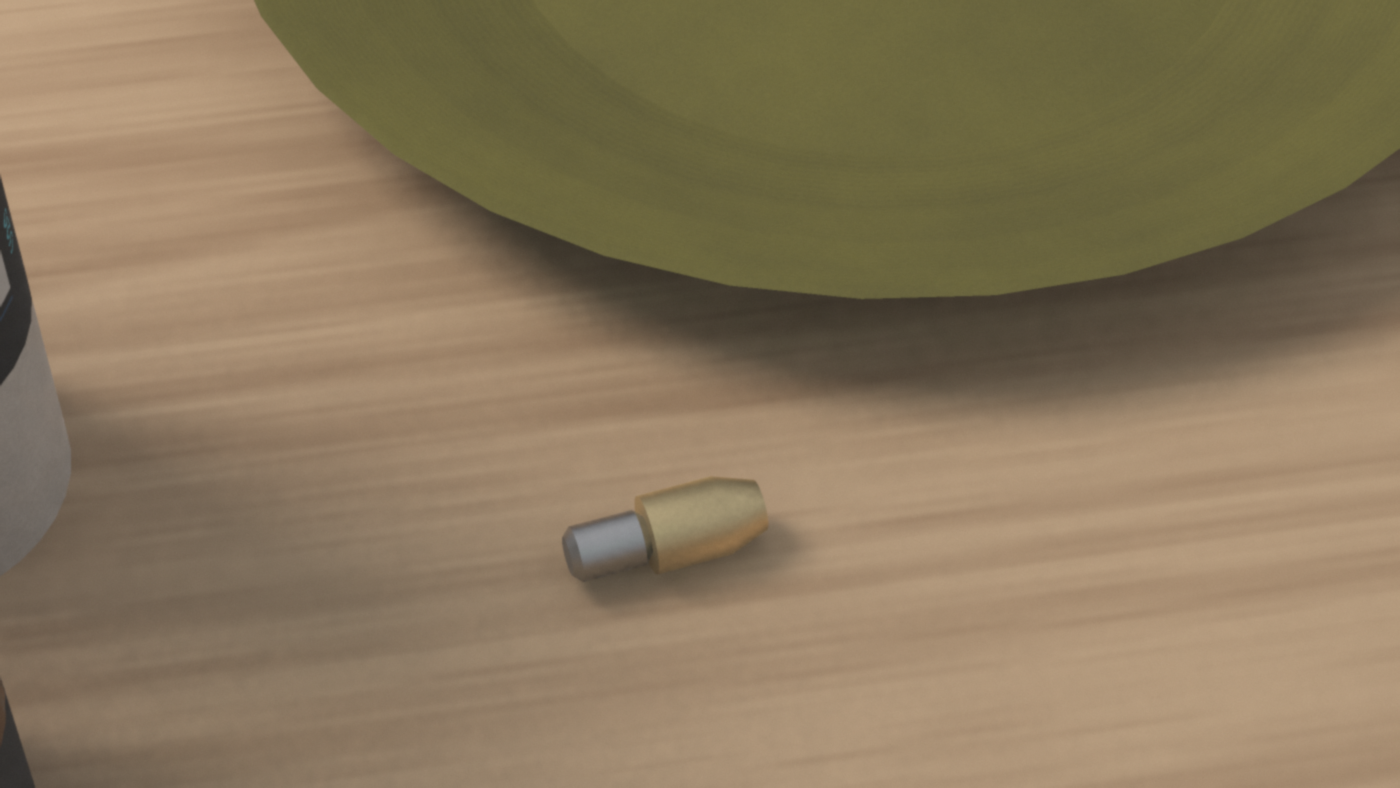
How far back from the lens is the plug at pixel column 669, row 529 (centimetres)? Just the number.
51.6
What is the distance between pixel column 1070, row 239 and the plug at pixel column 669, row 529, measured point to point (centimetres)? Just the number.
9.3
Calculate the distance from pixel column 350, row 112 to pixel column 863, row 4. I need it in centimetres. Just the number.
11.1
